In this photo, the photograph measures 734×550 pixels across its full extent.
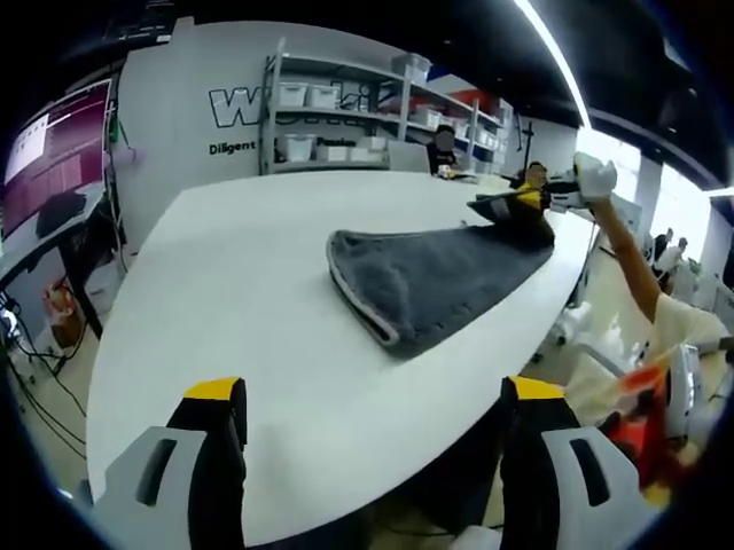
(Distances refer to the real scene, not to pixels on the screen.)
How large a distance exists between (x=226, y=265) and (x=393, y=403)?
0.265 meters

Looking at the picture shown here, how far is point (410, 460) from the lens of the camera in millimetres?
112

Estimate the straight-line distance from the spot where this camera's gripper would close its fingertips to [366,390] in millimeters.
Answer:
44

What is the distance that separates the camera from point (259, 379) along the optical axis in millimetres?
151

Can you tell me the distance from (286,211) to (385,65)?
3.370 metres

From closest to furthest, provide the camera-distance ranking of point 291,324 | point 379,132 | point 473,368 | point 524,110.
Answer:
point 473,368
point 291,324
point 379,132
point 524,110

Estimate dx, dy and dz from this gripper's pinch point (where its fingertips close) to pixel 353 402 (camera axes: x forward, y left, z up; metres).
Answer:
(0.022, 0.009, -0.035)

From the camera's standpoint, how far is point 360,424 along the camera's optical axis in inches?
5.21

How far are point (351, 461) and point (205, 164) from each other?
280.7 centimetres

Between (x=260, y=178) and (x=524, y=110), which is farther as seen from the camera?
(x=524, y=110)

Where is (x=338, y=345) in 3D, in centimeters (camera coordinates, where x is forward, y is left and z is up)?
(19.1, 2.6, -5.7)

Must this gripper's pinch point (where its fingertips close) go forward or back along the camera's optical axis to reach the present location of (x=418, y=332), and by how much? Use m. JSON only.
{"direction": "forward", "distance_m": 0.062}

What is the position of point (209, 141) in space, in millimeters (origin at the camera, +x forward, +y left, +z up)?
(1831, 1681, 1385)

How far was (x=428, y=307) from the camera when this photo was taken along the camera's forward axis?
0.213m

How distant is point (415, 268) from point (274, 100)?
2.109m

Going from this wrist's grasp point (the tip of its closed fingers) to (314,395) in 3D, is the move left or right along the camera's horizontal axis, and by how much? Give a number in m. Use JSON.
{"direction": "left", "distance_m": 0.036}

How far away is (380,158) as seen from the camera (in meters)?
2.528

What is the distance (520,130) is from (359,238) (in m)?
2.228

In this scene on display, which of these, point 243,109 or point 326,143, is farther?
point 326,143

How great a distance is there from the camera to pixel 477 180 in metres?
1.417

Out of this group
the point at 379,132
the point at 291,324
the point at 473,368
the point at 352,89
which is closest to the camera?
the point at 473,368

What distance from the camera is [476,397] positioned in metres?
0.153

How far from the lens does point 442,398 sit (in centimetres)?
15.3

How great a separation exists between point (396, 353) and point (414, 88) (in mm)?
3316

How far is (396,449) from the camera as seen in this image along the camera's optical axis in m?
0.118

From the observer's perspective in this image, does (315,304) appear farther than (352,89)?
No

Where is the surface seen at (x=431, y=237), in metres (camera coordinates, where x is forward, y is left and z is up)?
(0.361, -0.092, 0.057)
